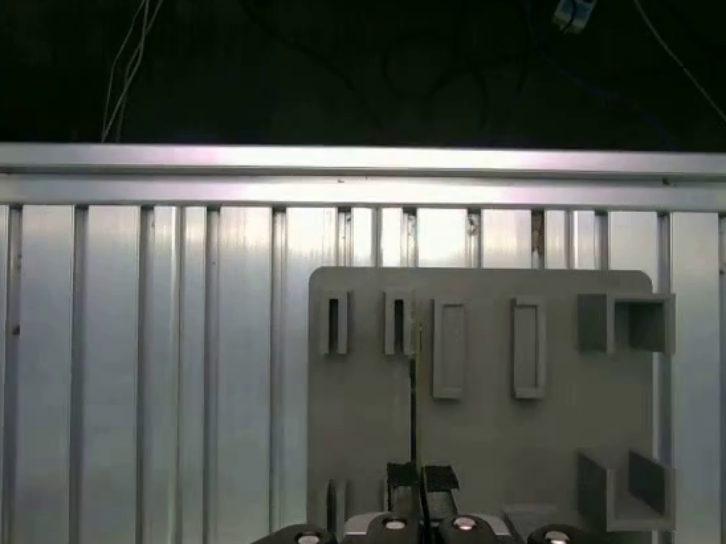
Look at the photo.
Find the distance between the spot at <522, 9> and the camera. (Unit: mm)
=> 1181
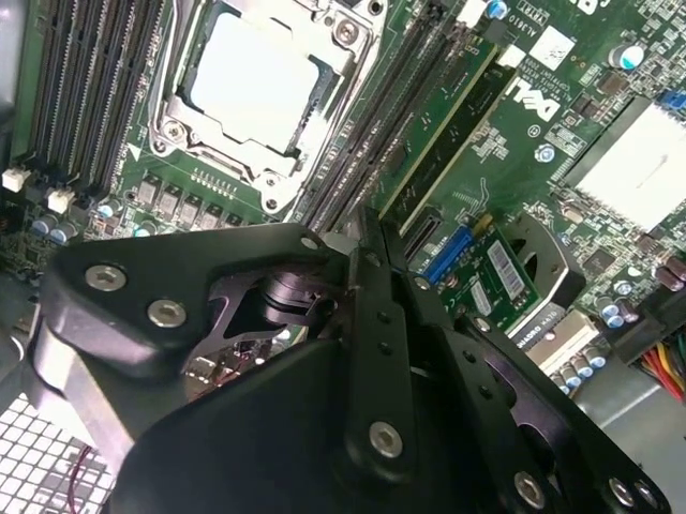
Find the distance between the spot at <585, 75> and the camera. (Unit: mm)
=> 166
